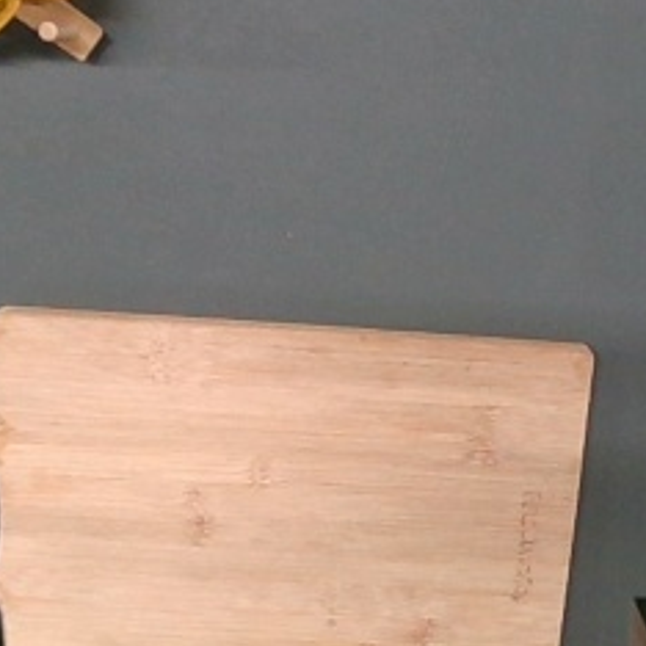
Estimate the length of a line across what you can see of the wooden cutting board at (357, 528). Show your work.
Real span ≈ 32.2 cm
Edge pixels: (2, 505), (570, 542)
Apparent span = √((570 - 2)² + (542 - 505)²) = 569 px
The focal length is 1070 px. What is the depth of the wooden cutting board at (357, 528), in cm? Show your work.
Distance = focal length × real span / apparent span = 1070 × 32.2 / 569 = 60.6 cm
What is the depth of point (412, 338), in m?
0.59
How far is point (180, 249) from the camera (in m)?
0.59
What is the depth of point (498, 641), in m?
0.62
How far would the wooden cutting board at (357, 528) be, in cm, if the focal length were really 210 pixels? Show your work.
Distance = focal length × real span / apparent span = 210 × 32.2 / 569 = 11.9 cm
